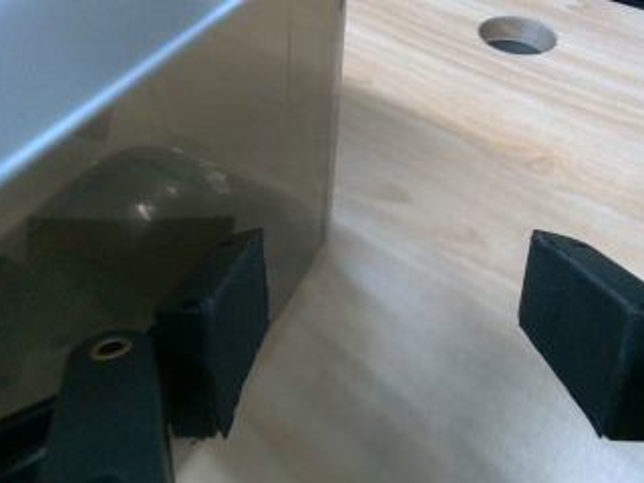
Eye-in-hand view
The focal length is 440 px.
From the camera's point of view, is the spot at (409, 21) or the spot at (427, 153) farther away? The spot at (409, 21)
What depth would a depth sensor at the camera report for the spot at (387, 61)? 26.0 centimeters
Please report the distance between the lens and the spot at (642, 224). 17.6 centimeters
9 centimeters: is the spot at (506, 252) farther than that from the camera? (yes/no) Yes
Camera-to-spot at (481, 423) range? 13.4 centimeters
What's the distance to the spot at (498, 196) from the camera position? 19.1 centimeters
